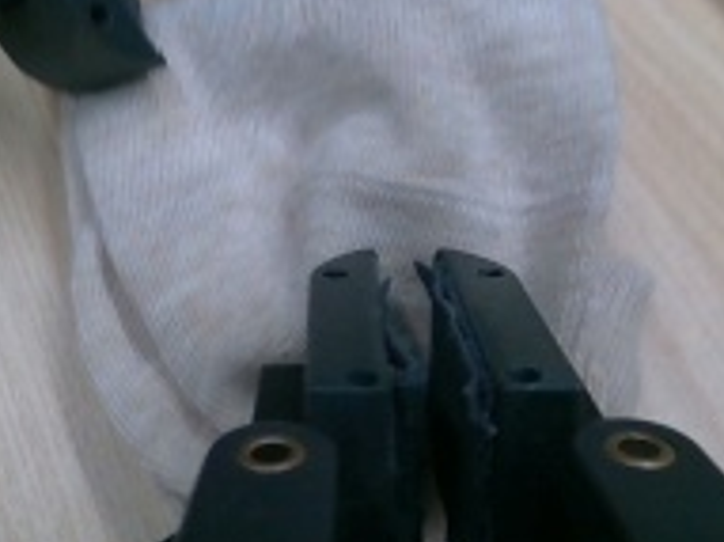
Which is more close to camera, the point at x=506, y=384 or the sock at x=388, y=149? Tell me briefly.

Should be the point at x=506, y=384.

How much farther away does the point at x=362, y=214 sit than the point at x=536, y=437? Give it in centimeters. Tell me briefly.

By about 2.7 cm.

Measure the straight-line distance from the sock at x=388, y=149 to the point at x=487, y=123. Give it in centimeters. Tell me briefly.

roughly 1.3 cm

Is the point at x=691, y=324 or the point at x=108, y=468 the nearer one? Tell me briefly.

The point at x=108, y=468 is the nearer one.

What's the depth of the point at x=316, y=464 in this frame? Give it in centimeters. Tell me briefly.

Roughly 6.2 cm from the viewpoint.

